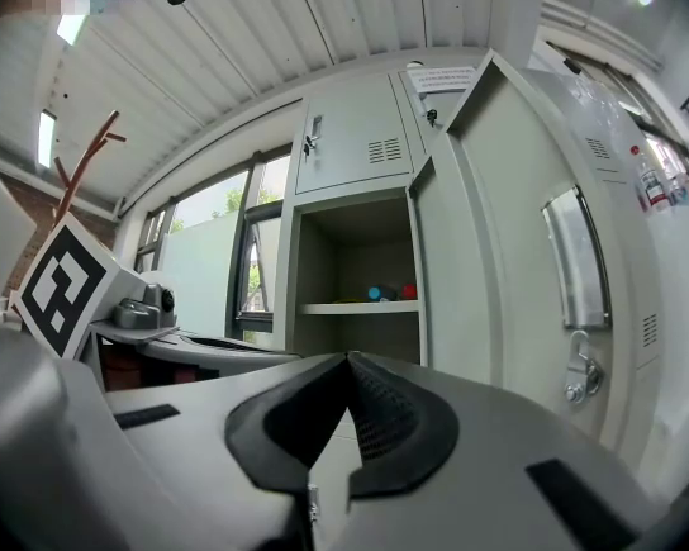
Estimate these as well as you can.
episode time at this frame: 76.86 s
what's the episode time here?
The episode time at this frame is 76.86 s.
Let me know whether the spot at pixel (371, 242) is farther from the camera than 0.4 meters. Format: JSON
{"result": true}
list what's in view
Grey metal lockers with one door open, a blue and a red item on a shelf, windows, a black and white square marker, a bottle and the gripper's fingers.
I'd like to know the distance between the door @ (512, 229) and the spot at pixel (232, 323). Use metres. Format: JSON
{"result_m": 1.518}
What's the range from the camera to the spot at pixel (252, 212) in metres? Format: JSON
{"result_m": 1.394}
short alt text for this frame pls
Wrist view of gripper facing an open metal locker
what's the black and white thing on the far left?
A square fiducial marker
